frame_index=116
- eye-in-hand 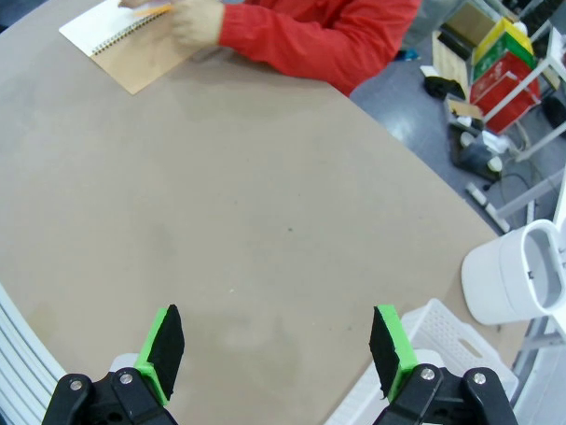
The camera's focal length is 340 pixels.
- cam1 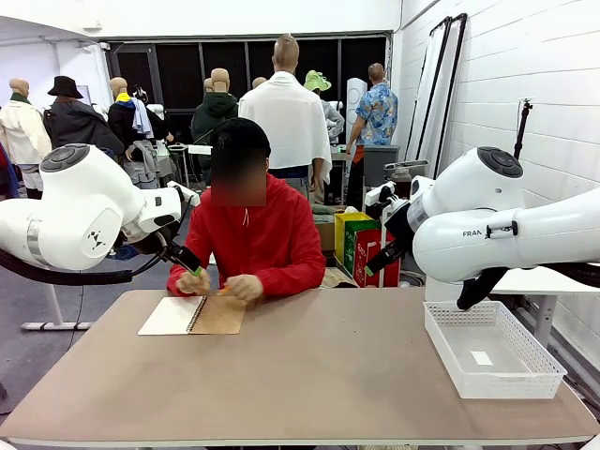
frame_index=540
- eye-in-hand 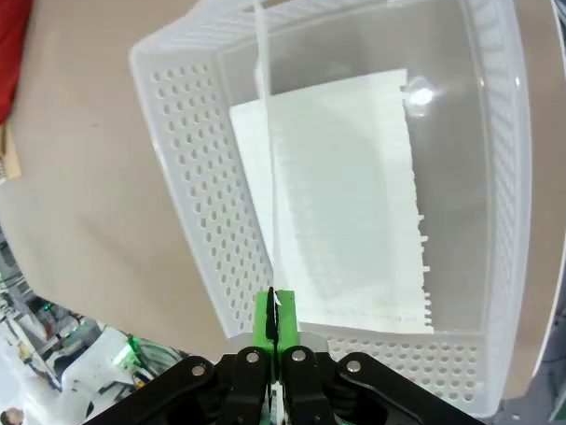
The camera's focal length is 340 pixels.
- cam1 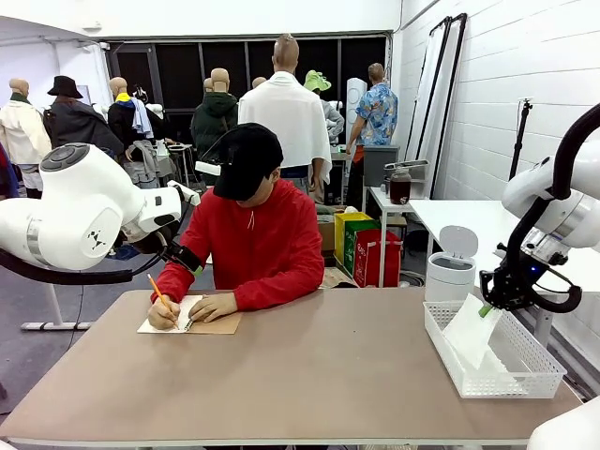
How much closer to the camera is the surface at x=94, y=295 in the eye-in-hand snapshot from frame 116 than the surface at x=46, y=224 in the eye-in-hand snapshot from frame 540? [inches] 6.7
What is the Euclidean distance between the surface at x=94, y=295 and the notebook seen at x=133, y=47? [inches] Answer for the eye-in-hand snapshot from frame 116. 16.8
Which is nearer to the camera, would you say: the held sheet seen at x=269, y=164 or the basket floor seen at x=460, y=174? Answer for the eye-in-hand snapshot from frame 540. basket floor
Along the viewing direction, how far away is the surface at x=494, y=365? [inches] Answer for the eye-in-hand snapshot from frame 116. 14.5
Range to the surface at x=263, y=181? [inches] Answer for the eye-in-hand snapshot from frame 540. 10.7
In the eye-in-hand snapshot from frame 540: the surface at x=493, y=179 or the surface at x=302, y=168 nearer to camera surface at x=493, y=179
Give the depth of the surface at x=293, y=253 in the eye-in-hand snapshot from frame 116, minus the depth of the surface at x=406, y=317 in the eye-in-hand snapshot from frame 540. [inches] 7.0
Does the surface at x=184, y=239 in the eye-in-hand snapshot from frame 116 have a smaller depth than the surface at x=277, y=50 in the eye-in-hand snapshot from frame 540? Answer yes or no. No
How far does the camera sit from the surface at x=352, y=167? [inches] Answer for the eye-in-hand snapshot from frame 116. 20.1
